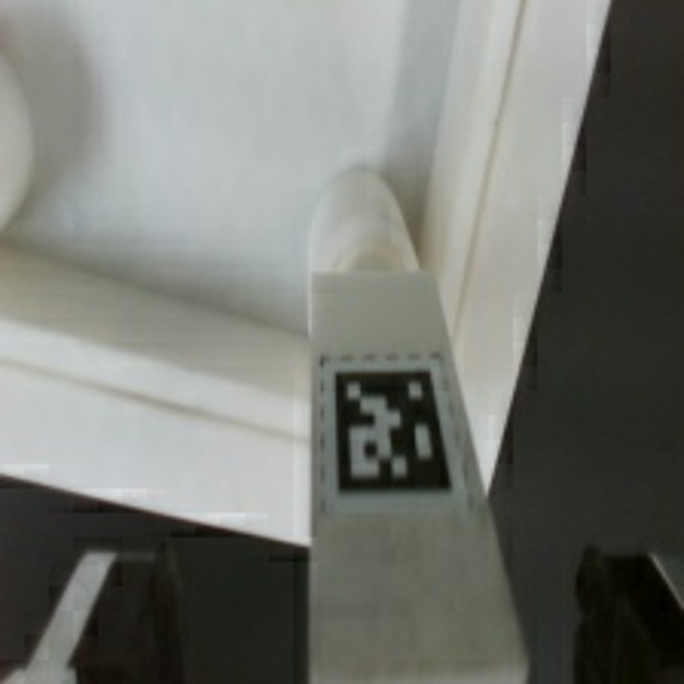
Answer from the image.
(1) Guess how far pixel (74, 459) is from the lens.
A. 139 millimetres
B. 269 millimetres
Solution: A
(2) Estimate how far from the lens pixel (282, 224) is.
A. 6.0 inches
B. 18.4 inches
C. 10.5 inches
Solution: A
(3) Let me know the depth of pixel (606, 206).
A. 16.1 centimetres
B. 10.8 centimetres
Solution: A
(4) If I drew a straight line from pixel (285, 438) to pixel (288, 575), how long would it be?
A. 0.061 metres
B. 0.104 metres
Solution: A
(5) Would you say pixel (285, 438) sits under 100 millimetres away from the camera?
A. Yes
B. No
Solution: B
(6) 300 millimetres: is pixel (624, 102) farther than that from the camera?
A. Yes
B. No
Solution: B
